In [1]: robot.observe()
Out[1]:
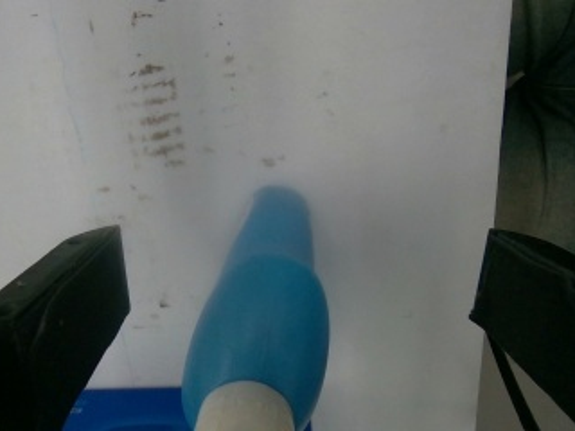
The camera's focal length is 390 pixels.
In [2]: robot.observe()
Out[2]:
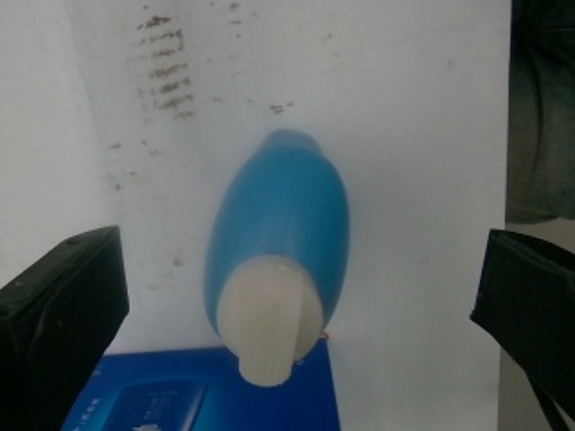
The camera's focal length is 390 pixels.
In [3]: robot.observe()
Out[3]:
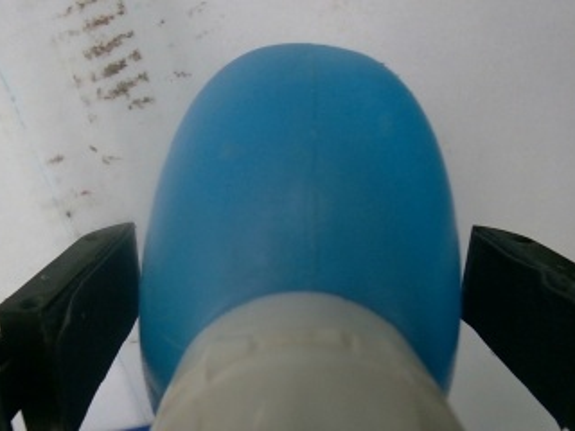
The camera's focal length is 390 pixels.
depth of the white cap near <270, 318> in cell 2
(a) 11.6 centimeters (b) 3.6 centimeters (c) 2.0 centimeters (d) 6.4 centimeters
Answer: a
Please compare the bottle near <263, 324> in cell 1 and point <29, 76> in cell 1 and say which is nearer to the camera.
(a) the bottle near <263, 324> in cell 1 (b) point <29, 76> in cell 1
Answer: a
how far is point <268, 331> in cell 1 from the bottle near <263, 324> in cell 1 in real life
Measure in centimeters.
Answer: 0.3 centimeters
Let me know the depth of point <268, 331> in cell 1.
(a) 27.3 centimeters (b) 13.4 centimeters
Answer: b
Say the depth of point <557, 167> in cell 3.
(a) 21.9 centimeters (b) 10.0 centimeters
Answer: a
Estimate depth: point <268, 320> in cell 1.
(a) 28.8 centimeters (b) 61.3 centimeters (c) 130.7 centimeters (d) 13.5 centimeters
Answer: d
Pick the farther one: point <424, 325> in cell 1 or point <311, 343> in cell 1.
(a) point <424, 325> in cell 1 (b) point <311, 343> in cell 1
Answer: a
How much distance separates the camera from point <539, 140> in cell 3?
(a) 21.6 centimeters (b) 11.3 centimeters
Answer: a
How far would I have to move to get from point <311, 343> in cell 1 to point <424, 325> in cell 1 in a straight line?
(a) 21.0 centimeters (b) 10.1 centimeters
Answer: a
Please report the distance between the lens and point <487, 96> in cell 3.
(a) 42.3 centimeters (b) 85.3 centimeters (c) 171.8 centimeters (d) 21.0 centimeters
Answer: d
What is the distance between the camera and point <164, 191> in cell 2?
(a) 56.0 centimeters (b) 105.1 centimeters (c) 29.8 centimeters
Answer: c
